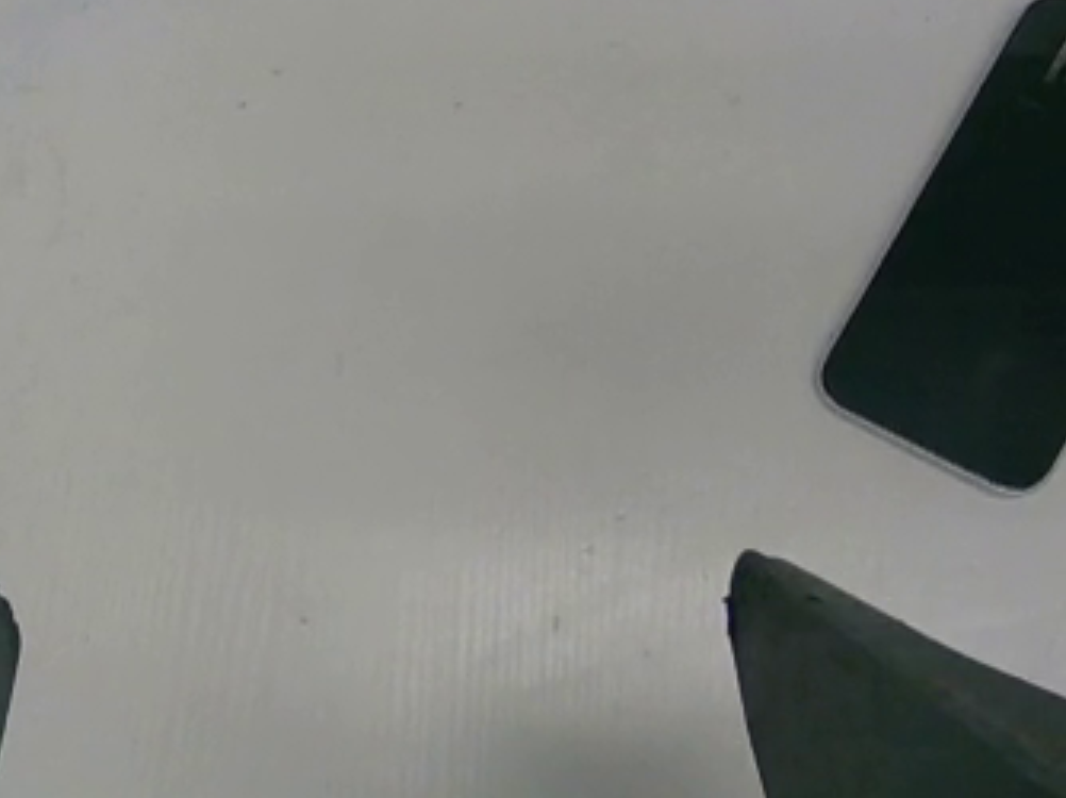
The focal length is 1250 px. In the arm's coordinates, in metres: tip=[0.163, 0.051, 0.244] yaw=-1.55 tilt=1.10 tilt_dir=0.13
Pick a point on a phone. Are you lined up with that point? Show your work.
Phone: pixel (1010, 285)
Going straight down, the gripper lands at: (542, 654)
Gap right in the image: about 0.140 m
Gap up in the image: about 0.106 m
Image right, in the arm's axes = (cos(yaw), sin(yaw)) = (cos(-1.55), sin(-1.55)) = (0.021, -1.000)
Image up, in the arm's axes = (-sin(yaw), cos(yaw)) = (1.000, 0.021)
Move = gap right * image right + gap up * image up = 0.140 * (0.021, -1.000) + 0.106 * (1.000, 0.021) = (0.109, -0.138) m
Goal = tip + move = (0.163, 0.051) + (0.109, -0.138) = (0.272, -0.087) m
Length of the move = sqrt(0.109^2 + (-0.138)^2) = 0.176 m
Lined up (within 0.02 m)? 0.176 >= 0.02, so no
